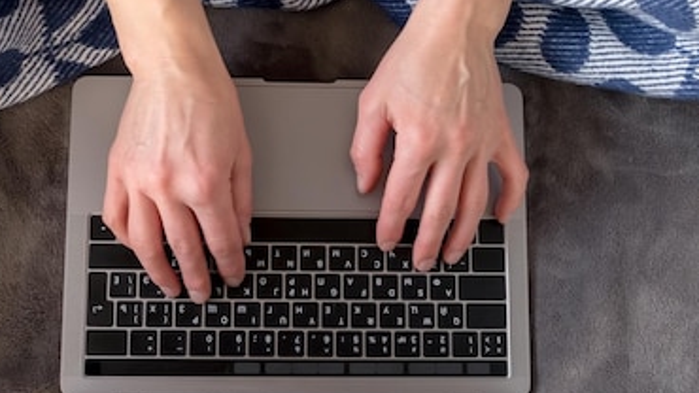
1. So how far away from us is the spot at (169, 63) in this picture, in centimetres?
104.7 centimetres.
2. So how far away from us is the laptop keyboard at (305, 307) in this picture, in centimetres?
112.9 centimetres.
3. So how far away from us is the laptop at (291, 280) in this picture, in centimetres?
113.1 centimetres.
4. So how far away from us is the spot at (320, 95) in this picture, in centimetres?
114.6 centimetres.
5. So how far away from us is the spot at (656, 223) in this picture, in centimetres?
121.6 centimetres.
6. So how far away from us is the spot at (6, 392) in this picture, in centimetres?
116.7 centimetres.
